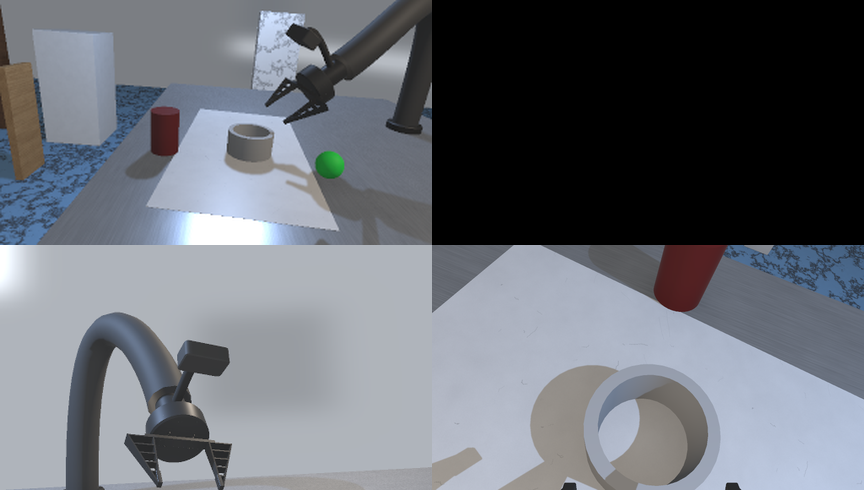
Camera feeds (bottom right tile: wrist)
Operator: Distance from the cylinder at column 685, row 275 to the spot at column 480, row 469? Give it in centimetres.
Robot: 23.2
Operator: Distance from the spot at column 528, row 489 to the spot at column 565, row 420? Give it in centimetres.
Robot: 5.5
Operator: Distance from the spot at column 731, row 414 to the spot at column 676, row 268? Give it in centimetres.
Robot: 14.5
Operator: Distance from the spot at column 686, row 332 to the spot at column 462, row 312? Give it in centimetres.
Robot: 21.7
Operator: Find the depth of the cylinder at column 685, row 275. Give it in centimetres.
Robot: 25.4
